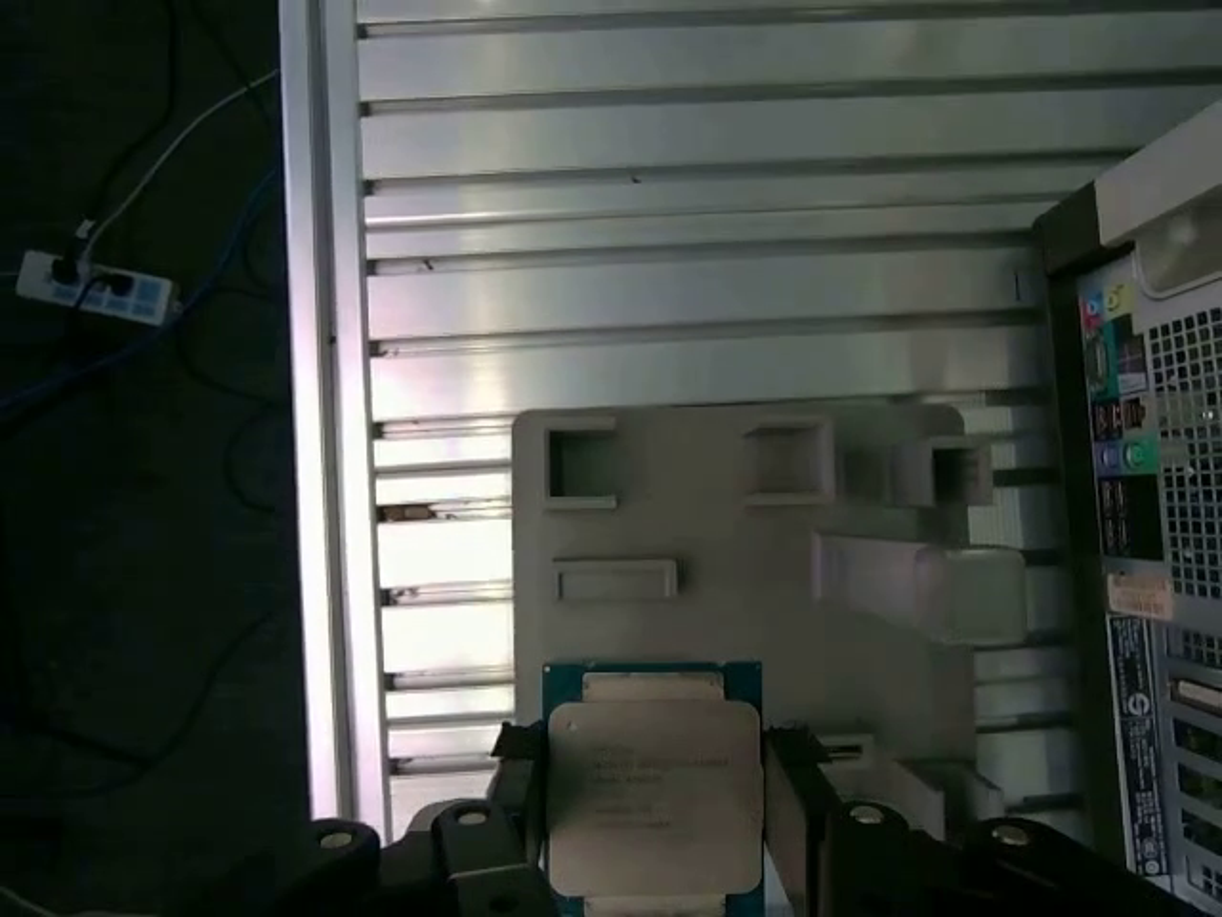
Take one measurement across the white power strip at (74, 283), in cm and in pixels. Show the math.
Real size ≈ 24.2 cm
Opposite edges: (20, 272), (175, 306)
Apparent size = √((175 - 20)² + (306 - 272)²) = 159 px
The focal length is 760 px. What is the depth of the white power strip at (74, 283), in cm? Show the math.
Depth = focal length · real size / apparent size = 760 · 24.2 / 159 = 115.7 cm
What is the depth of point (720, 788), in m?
0.144
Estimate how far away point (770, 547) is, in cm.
35.8
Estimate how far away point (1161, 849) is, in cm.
34.6
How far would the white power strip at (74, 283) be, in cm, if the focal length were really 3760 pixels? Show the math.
Depth = focal length · real size / apparent size = 3760 · 24.2 / 159 = 572.3 cm
